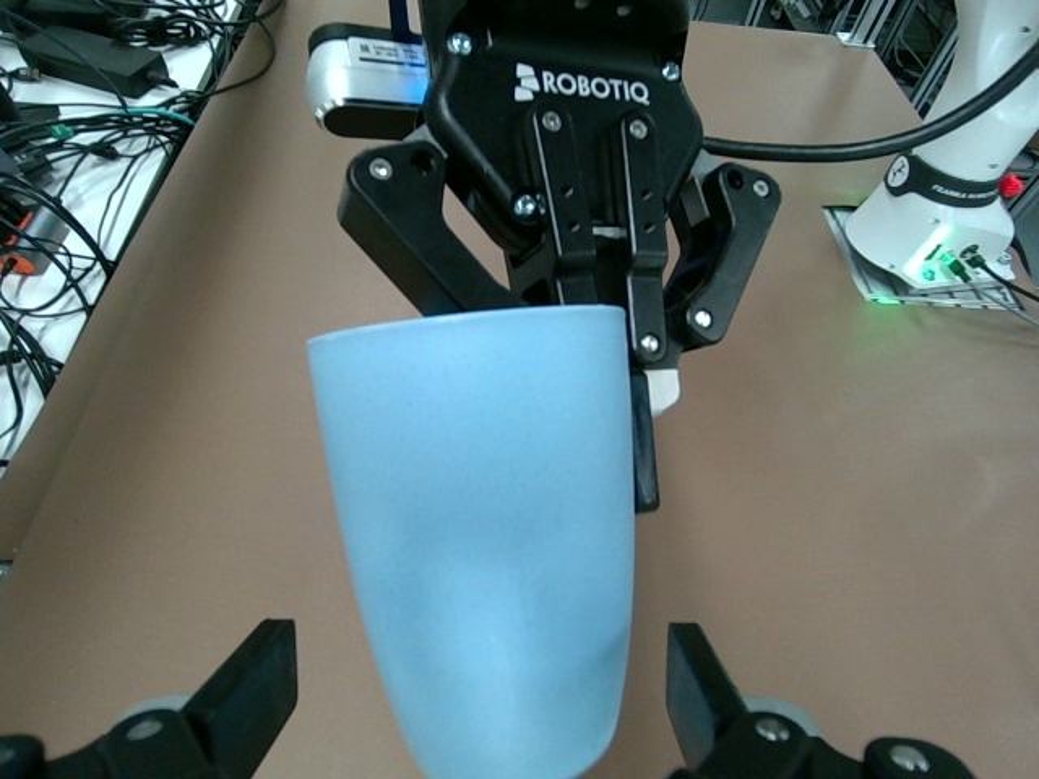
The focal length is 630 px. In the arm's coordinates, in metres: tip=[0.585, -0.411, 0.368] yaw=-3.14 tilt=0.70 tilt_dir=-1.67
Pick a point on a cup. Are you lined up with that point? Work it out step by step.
Cup: pixel (479, 537)
Spot straight below the gripper: (485, 634)
Error right in the picture ≈ -0.002 m
Error up in the picture ≈ 0.008 m
Picture right, in the arm's axes = (cos(yaw), sin(yaw)) = (cos(-3.14), sin(-3.14)) = (-1.000, -0.002)
Picture up, in the arm's axes = (-sin(yaw), cos(yaw)) = (0.002, -1.000)
Move = error right × picture right + error up × picture up = -0.002 × (-1.000, -0.002) + 0.008 × (0.002, -1.000) = (0.002, -0.008) m
New position = tip + move = (0.585, -0.411) + (0.002, -0.008) = (0.587, -0.419) m
Length of the move = √(0.002² + (-0.008)²) = 0.008 m
Lined up (within 0.02 m)? 0.008 < 0.02, so yes
